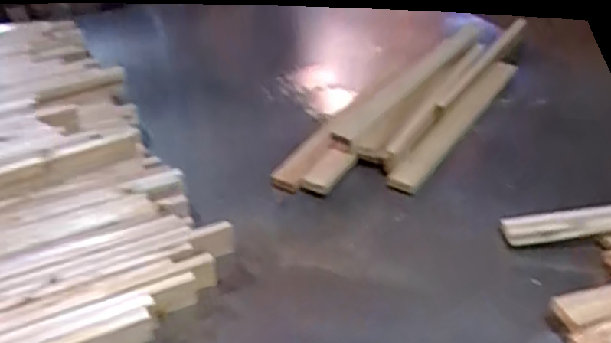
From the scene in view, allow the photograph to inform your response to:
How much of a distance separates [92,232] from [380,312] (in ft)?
1.155

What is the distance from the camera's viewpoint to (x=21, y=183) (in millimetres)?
778

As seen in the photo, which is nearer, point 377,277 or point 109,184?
point 377,277

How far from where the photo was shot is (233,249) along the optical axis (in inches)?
28.91

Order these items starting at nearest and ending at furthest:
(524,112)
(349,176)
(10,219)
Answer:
(10,219) → (349,176) → (524,112)

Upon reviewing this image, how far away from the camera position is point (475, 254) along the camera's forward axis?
736 millimetres

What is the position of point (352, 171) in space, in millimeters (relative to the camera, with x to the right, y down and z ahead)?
(67, -1, 866)

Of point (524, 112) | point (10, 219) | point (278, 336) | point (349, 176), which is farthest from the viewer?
point (524, 112)

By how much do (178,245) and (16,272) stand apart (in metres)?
0.177

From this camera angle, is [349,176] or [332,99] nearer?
[349,176]

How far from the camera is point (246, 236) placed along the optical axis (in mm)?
740

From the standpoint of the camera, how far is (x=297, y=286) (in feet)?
2.312

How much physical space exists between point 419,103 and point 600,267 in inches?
14.25

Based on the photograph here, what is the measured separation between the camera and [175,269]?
67.9cm

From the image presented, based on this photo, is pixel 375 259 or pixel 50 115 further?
pixel 50 115

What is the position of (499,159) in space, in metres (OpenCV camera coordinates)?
(0.286, -0.017, 0.891)

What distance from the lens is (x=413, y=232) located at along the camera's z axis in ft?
2.448

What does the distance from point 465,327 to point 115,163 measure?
19.22 inches

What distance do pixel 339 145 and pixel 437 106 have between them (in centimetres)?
18.8

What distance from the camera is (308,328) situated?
67.3 cm

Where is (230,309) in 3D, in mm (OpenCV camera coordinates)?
(-86, 158, 692)

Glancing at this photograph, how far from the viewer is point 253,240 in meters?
0.737

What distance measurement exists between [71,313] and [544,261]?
547 mm
